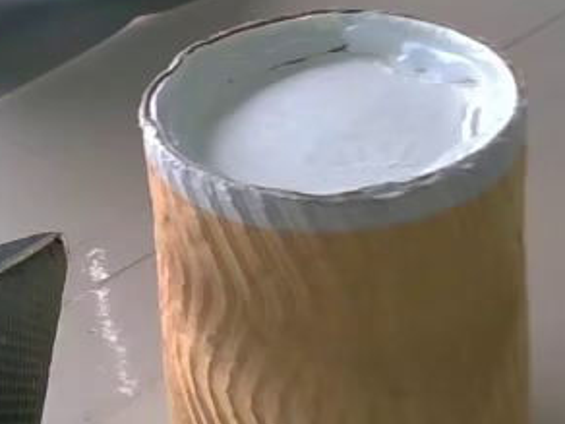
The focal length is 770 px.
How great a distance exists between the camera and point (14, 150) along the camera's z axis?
0.906 feet

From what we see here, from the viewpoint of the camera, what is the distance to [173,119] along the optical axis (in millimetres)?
116

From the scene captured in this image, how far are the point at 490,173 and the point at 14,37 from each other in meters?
0.310

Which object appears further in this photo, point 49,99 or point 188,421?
point 49,99

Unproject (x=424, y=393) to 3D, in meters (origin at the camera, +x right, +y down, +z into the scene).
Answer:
(0.020, 0.026, 0.111)

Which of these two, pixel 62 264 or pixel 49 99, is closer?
pixel 62 264

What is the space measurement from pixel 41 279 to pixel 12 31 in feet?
1.007

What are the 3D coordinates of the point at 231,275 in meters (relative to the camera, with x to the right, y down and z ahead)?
(-0.007, 0.009, 0.104)

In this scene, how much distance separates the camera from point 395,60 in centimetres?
12.8

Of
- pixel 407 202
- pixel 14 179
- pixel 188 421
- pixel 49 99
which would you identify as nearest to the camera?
pixel 407 202

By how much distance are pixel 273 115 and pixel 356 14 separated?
2.3cm

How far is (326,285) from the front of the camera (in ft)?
0.334

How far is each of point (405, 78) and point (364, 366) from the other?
48mm

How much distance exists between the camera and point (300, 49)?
0.432ft

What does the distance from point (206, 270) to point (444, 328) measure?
0.034m

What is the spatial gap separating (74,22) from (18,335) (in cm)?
31.5

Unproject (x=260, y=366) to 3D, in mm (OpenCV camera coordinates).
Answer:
(-3, 22, 109)

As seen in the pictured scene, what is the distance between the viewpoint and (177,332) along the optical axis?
0.118 metres

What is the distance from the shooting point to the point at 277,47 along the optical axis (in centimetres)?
13.1

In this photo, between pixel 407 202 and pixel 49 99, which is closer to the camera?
pixel 407 202

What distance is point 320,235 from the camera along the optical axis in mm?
99

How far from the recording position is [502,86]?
4.41 inches

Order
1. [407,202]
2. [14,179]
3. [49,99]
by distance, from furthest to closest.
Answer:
1. [49,99]
2. [14,179]
3. [407,202]
